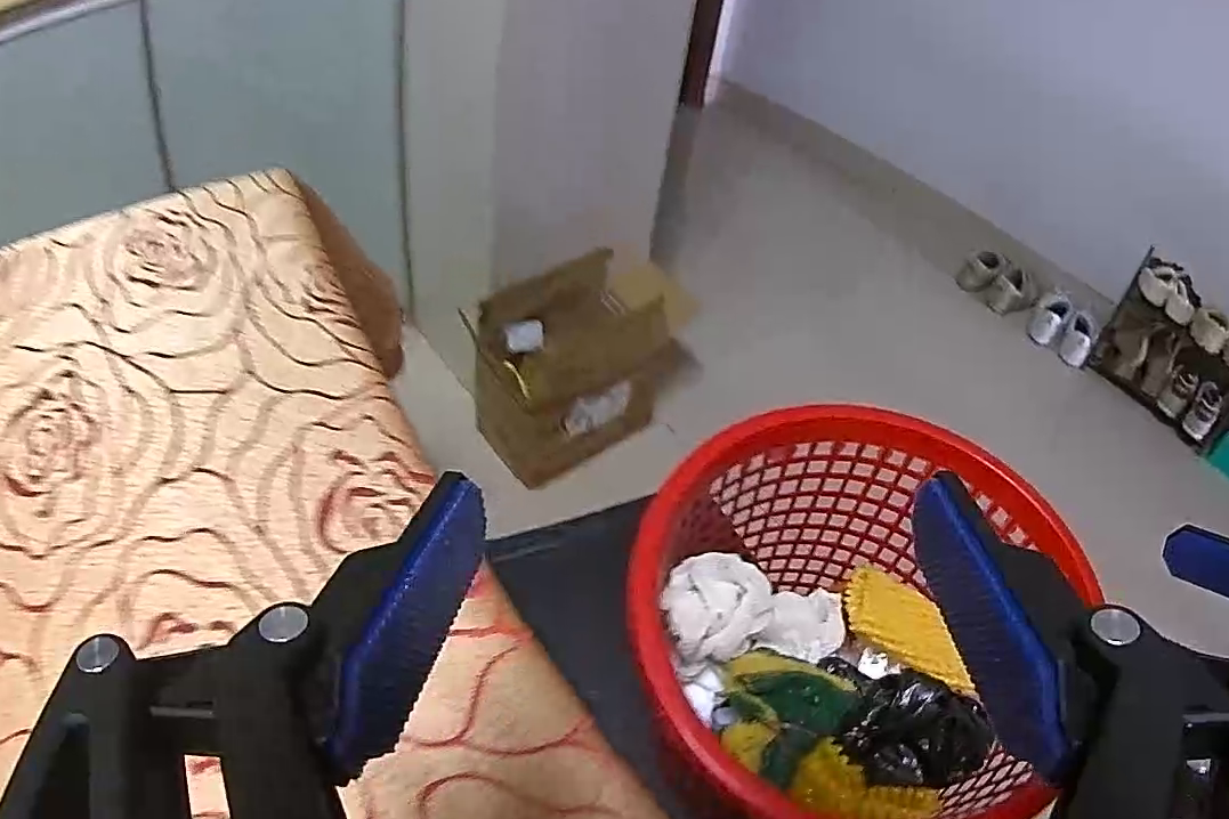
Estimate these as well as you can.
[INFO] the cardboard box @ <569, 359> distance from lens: 95.5cm
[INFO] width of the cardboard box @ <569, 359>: 37.0cm
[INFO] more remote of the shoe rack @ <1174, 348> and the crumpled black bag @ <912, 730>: the shoe rack
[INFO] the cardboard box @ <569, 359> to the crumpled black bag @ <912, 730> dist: 76.8cm
